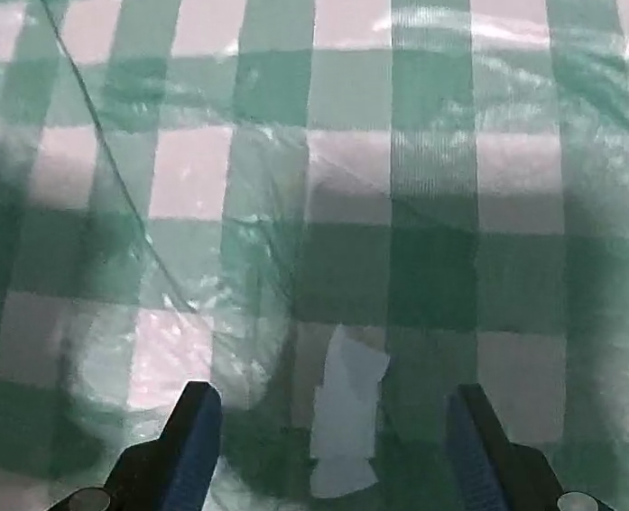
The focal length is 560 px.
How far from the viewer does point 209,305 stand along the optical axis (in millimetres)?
188

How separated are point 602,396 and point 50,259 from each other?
8.01 inches

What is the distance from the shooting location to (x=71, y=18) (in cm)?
22.2

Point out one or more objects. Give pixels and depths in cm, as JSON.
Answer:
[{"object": "small white label", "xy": [349, 415], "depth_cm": 17.2}]

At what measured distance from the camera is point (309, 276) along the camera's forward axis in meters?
0.18

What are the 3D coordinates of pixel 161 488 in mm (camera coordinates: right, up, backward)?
(-25, -38, -82)

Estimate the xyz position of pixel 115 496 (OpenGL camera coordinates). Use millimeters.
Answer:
(-32, -38, -79)

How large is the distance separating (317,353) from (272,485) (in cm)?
4.6

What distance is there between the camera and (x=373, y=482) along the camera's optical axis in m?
0.17

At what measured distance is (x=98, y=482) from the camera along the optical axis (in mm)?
176

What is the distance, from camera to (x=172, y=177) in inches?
7.91

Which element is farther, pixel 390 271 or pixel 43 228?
pixel 43 228

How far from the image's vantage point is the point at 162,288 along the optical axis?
0.19 metres

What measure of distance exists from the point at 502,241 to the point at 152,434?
0.14 metres

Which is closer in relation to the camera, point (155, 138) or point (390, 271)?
point (390, 271)

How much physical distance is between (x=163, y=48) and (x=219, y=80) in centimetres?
3.2

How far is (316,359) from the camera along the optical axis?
0.585ft

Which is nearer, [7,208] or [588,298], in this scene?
[588,298]
